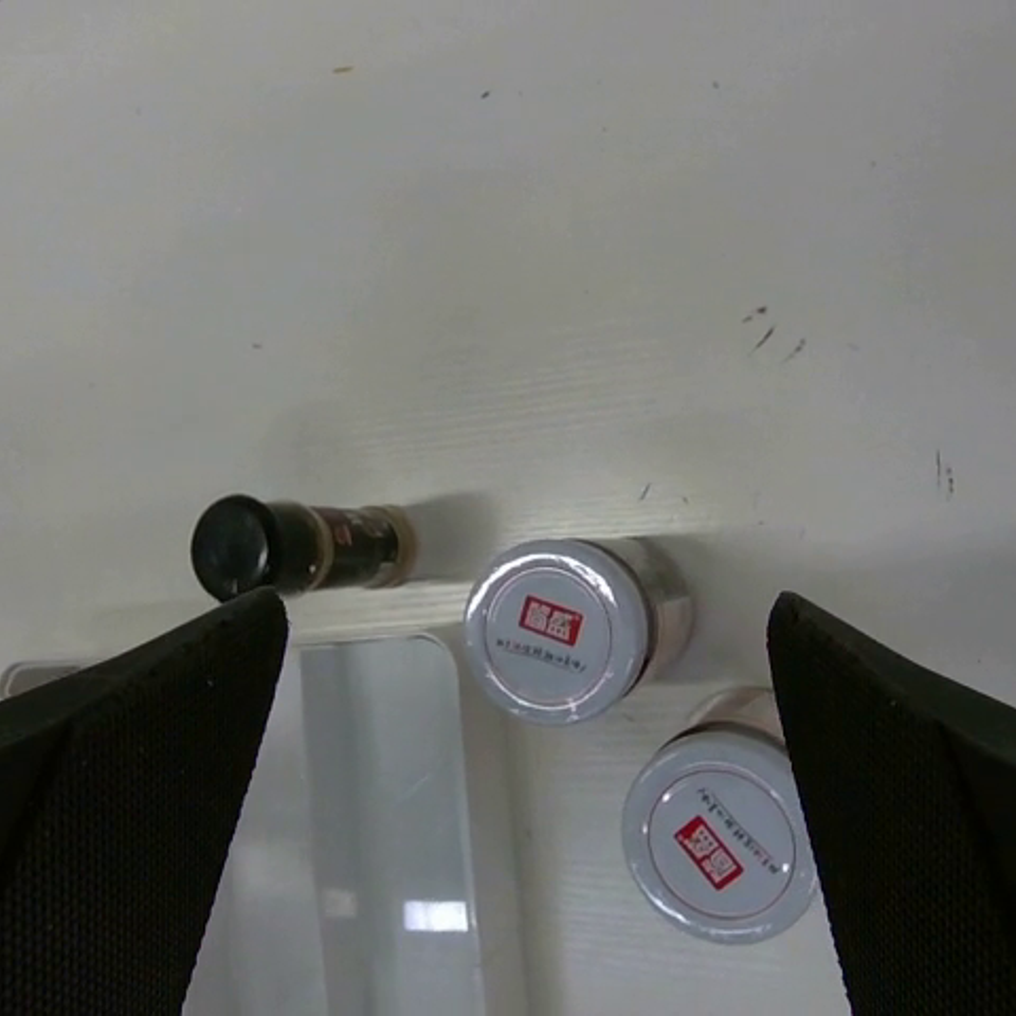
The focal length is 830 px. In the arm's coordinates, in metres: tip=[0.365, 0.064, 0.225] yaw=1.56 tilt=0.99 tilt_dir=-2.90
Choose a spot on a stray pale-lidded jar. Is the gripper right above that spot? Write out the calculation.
Stray pale-lidded jar: pixel (572, 623)
Spot straight below the gripper: (728, 585)
Offset right in the picture ≈ -0.033 m
Offset up in the picture ≈ -0.011 m
Picture right, in the arm's axes = (cos(yaw), sin(yaw)) = (cos(1.56), sin(1.56)) = (0.011, 1.000)
Picture up, in the arm's axes = (-sin(yaw), cos(yaw)) = (-1.000, 0.011)
Move = offset right · picture right + offset up · picture up = -0.033 · (0.011, 1.000) + (-0.011) · (-1.000, 0.011) = (0.011, -0.033) m
New position = tip + move = (0.365, 0.064) + (0.011, -0.033) = (0.376, 0.031) m
Length of the move = √(0.011² + (-0.033)²) = 0.035 m
Lined up (within 0.02 m)? 0.035 ≥ 0.02, so no
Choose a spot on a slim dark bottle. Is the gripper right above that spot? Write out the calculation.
Slim dark bottle: pixel (295, 549)
Spot straight below the gripper: (728, 585)
Offset right in the picture ≈ -0.143 m
Offset up in the picture ≈ 0.013 m
Picture right, in the arm's axes = (cos(yaw), sin(yaw)) = (cos(1.56), sin(1.56)) = (0.011, 1.000)
Picture up, in the arm's axes = (-sin(yaw), cos(yaw)) = (-1.000, 0.011)
Move = offset right · picture right + offset up · picture up = -0.143 · (0.011, 1.000) + 0.013 · (-1.000, 0.011) = (-0.015, -0.143) m
New position = tip + move = (0.365, 0.064) + (-0.015, -0.143) = (0.350, -0.079) m
Length of the move = √((-0.015)² + (-0.143)²) = 0.144 m
Lined up (within 0.02 m)? 0.144 ≥ 0.02, so no
